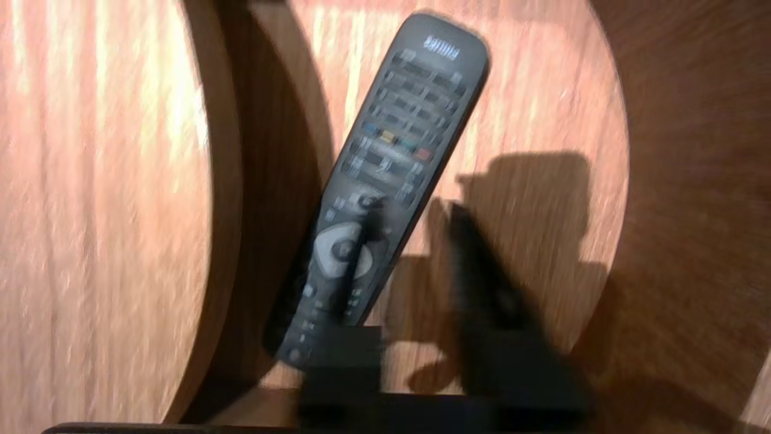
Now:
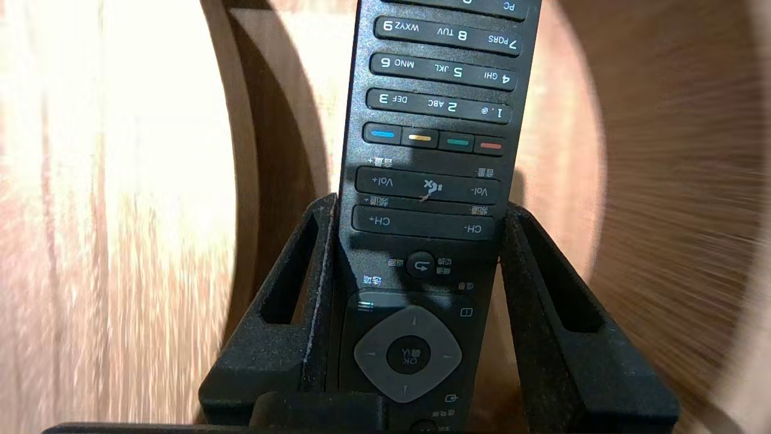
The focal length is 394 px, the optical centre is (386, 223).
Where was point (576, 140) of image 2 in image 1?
[599, 150]
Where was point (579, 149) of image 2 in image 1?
[602, 160]
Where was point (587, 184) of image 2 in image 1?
[608, 198]
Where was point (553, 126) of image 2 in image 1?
[574, 133]
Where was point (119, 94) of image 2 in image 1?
[108, 91]
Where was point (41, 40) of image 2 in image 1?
[41, 36]
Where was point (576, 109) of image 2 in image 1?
[602, 115]
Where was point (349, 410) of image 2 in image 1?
on the gripper
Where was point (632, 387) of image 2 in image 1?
on the gripper
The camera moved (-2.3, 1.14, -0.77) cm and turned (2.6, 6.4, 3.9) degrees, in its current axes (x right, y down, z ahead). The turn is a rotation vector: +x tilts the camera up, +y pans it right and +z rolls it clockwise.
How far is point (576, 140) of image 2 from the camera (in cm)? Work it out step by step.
Same point in image 1: (599, 150)
Lens distortion: small
Corrected for the turn = (599, 150) rotated by (-2.6, -6.4, -3.9) degrees = (539, 160)
Disparity in x = 539 - 576 = -37 px
Pixels from centre = 539 - 386 = 153 px
Depth = (focal length * move right - pixels from centre * move ahead) / disparity = (394 * (-2.3) - 153 * (-0.77)) / (-37) = (-906.2 - (-117.81)) / (-37) = -788.39 / (-37) = 21.3 cm
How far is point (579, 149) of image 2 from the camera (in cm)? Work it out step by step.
Same point in image 1: (602, 160)
Lens distortion: small
Corrected for the turn = (602, 160) rotated by (-2.6, -6.4, -3.9) degrees = (543, 169)
Disparity in x = 543 - 579 = -36 px
Pixels from centre = 543 - 386 = 157 px
Depth = (focal length * move right - pixels from centre * move ahead) / disparity = (394 * (-2.3) - 157 * (-0.77)) / (-36) = (-906.2 - (-120.89)) / (-36) = -785.31 / (-36) = 21.8 cm
